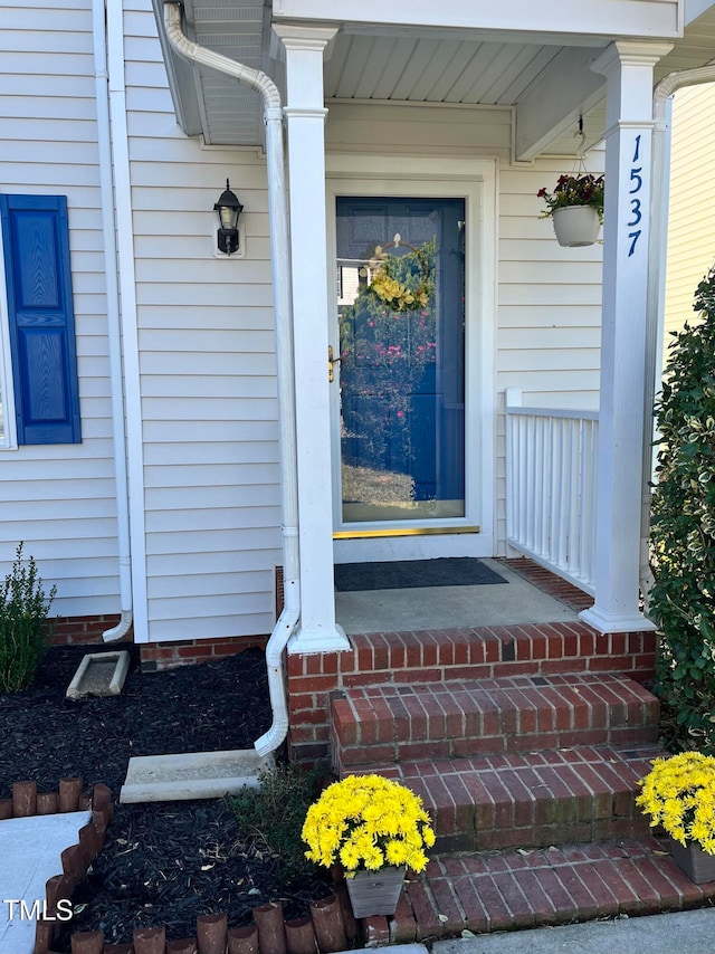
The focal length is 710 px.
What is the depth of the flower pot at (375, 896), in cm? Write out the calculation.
Edge pixels: (345, 881), (404, 881)
True span ≈ 15.7 cm
Apparent span = 404 - 345 = 59 px
Distance = focal length * true span / apparent span = 710 * 15.7 / 59 = 188.9 cm
